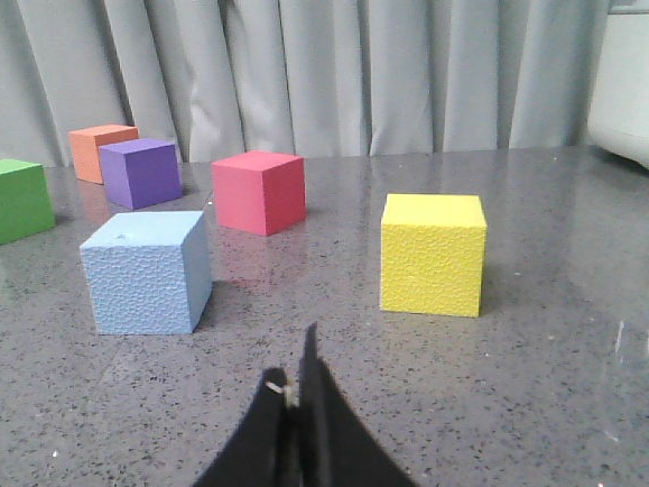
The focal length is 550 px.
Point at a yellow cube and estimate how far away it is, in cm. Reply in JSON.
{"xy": [432, 255], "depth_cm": 33.0}
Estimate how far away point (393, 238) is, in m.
0.331
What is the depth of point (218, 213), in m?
0.520
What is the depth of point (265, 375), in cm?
10.7
